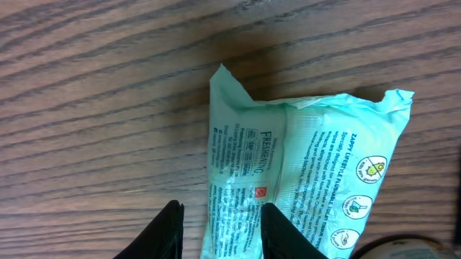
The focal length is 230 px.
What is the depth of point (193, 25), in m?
0.099
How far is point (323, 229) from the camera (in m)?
0.104
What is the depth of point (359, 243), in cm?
13.7
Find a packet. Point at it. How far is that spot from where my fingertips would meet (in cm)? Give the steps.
Where the fingertips would meet: pixel (228, 214), depth ≈ 9.5 cm
Packet: pixel (301, 150), depth ≈ 9.1 cm
Ahead = object depth - fingertip depth = 9.1 - 9.5 = -0.4 cm
Right of the fingertips ≈ 2.8 cm
Down from the fingertips ≈ -2.6 cm
Total distance = sqrt(ahead^2 + right^2 + down^2) = sqrt((-0.4)^2 + 2.8^2 + (-2.6)^2) = 3.8 cm
